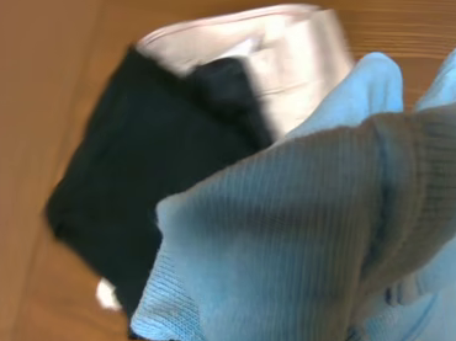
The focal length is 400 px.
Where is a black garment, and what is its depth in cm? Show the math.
Location: (176, 127)
Opposite edges: (75, 250), (230, 59)
Size in the image = sqrt((230 - 75)^2 + (250 - 59)^2) = 246 px
Real size ≈ 20.9 cm
Distance from the camera = focal length * real size / size in the image = 400 * 20.9 / 246 = 34.0 cm
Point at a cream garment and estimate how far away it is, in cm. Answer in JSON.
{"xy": [286, 37], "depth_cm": 29.2}
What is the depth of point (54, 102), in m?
0.516
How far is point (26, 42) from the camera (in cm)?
46.8
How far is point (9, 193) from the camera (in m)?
0.497
